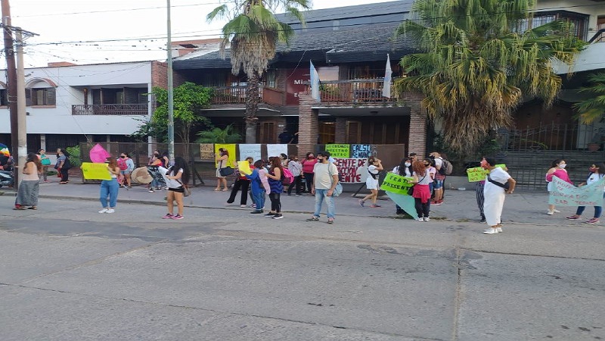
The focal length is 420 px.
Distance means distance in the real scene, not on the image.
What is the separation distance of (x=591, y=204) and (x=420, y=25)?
8731mm

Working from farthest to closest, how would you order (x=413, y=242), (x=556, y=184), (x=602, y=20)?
(x=602, y=20) > (x=556, y=184) > (x=413, y=242)

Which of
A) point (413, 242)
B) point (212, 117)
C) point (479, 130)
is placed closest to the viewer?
point (413, 242)

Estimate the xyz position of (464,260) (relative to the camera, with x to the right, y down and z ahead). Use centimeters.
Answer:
(244, 135, 636)

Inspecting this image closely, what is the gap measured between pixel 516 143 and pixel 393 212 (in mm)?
7392

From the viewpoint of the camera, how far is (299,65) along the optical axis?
21969 millimetres

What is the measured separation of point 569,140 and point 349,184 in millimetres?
10609

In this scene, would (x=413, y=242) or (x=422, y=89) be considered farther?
(x=422, y=89)

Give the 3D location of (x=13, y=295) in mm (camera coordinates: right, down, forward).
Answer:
(-3448, 1483, 5047)

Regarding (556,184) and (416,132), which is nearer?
(556,184)

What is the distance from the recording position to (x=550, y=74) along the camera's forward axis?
14.2m

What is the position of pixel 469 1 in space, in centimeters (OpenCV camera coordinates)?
(556, -563, 1411)

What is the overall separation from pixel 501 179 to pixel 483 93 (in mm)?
6782

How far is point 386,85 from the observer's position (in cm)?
1545

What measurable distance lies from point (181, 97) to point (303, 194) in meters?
9.45

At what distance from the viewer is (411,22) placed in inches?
604

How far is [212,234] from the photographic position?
841cm

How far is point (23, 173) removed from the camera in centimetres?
1162

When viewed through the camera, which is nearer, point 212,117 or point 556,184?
point 556,184

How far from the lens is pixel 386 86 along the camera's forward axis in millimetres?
15461

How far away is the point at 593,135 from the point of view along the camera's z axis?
17.6m

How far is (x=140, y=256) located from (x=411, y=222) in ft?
19.9

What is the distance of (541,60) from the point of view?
1420 cm
